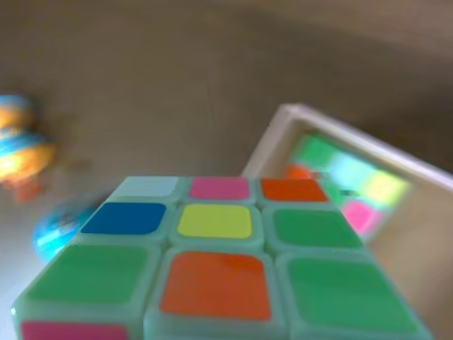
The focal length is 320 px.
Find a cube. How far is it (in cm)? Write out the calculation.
Pixel: (213, 315)
Edges: (150, 301), (279, 301)
Apparent size = 279 − 150 = 129 px
Real size ≈ 2.3 cm
Distance from the camera = focal length × real size ÷ apparent size = 320 × 2.3 ÷ 129 = 5.7 cm
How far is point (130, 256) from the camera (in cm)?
6.7
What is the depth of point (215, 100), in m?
0.283
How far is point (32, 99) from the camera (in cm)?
40.2
